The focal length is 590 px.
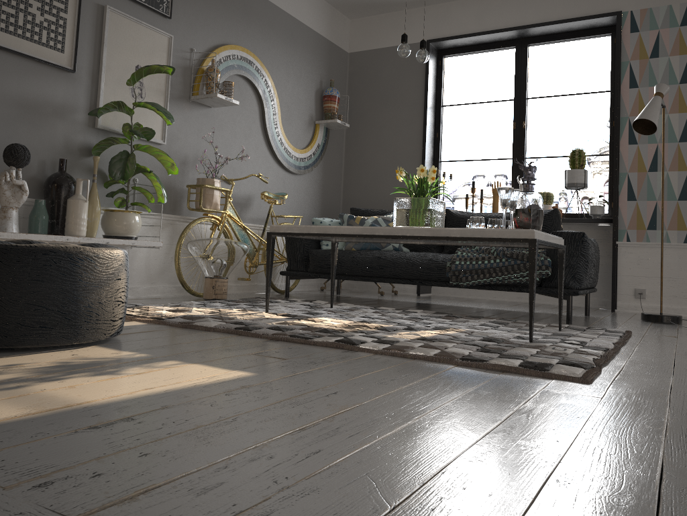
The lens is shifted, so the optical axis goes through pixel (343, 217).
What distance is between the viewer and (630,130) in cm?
513

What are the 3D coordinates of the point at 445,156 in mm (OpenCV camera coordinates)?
(6691, -3994, 38820)

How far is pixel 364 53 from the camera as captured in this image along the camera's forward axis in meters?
6.52

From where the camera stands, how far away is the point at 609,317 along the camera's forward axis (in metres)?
4.38

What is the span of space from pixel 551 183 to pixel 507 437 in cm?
3633

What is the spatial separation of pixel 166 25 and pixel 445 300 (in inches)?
129

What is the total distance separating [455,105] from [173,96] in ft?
9.95

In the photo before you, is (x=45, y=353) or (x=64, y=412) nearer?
(x=64, y=412)

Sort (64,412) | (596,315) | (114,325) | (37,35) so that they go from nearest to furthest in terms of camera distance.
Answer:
(64,412) → (114,325) → (37,35) → (596,315)

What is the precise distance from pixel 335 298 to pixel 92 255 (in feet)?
10.2

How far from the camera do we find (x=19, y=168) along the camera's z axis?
319cm

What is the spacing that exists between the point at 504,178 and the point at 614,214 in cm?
3268

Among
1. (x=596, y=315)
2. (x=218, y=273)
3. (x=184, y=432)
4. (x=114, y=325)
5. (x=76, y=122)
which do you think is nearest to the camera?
(x=184, y=432)

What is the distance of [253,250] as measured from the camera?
16.0 ft

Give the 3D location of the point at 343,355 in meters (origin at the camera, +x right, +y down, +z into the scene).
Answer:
(0.00, 0.49, 2.11)

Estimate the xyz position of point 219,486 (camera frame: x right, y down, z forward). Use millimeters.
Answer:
(-184, 398, 880)

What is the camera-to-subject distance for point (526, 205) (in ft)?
10.2

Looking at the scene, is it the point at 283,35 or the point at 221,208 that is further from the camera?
the point at 283,35

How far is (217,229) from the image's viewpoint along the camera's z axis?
4.46 meters

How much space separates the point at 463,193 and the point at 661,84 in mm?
34191

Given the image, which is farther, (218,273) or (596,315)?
(596,315)

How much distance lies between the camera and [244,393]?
1.46 metres

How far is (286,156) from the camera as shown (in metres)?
5.54
